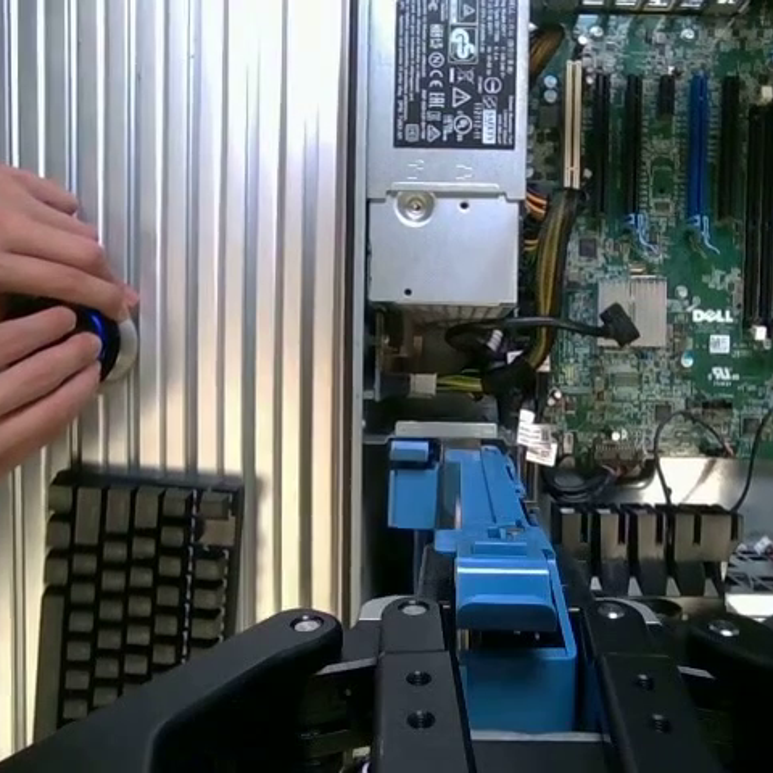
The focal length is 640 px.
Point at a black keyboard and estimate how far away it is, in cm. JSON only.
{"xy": [144, 554], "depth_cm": 40.5}
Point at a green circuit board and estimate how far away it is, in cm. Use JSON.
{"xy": [709, 366], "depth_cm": 41.6}
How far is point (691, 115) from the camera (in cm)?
40.5
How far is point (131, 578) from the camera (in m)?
0.406
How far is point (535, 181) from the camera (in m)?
0.404
